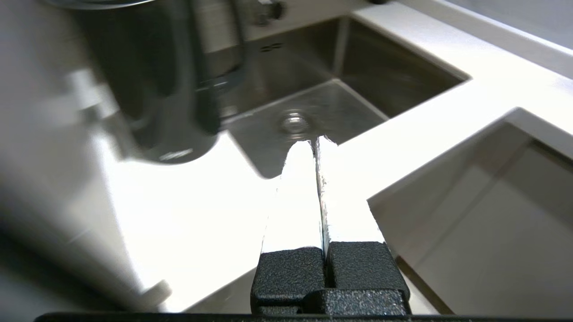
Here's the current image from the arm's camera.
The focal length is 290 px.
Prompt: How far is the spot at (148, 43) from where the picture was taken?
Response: Roughly 0.310 metres from the viewpoint.

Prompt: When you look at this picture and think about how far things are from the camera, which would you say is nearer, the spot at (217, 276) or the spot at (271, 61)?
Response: Going with the spot at (217, 276).

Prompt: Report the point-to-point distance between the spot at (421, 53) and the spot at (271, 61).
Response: Looks like 0.365 metres.

